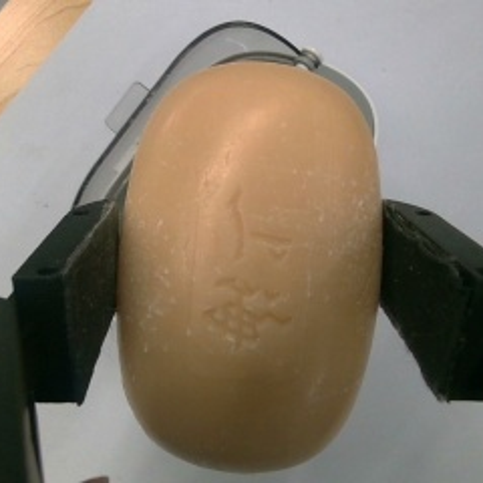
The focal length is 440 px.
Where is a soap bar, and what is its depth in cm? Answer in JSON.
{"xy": [250, 250], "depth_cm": 7.9}
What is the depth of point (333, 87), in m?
0.09
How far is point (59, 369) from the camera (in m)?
0.07
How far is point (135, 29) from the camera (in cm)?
24.1
